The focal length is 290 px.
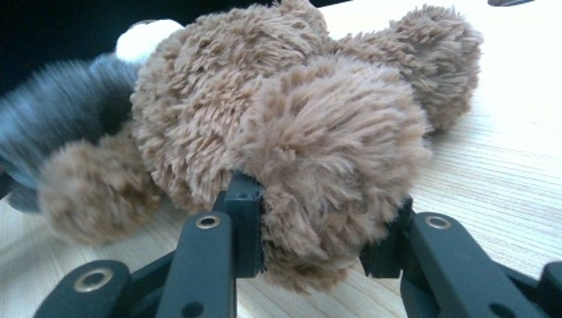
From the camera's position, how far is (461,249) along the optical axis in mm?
60

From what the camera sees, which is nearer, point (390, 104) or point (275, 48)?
point (390, 104)

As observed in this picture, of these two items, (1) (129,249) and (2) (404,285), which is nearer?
(2) (404,285)

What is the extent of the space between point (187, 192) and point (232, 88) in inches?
1.85

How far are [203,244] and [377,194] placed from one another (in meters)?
0.044

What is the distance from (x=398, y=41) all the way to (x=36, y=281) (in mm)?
339

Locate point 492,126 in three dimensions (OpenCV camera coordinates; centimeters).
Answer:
(12.7, -1.9, 17.2)

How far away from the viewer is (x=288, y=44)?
0.117m

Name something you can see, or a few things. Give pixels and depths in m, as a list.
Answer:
- brown teddy bear (279,126): 0.081 m

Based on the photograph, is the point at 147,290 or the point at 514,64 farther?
the point at 514,64

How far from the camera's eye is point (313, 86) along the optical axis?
0.084 meters

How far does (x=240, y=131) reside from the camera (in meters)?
0.088

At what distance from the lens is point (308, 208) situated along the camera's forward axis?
76 millimetres

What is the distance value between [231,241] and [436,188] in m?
0.134

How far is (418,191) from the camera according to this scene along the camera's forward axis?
0.528ft

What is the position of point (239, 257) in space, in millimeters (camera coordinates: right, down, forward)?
(-11, 27, 77)

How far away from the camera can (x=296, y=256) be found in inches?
3.11

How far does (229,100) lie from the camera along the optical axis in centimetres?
10.1
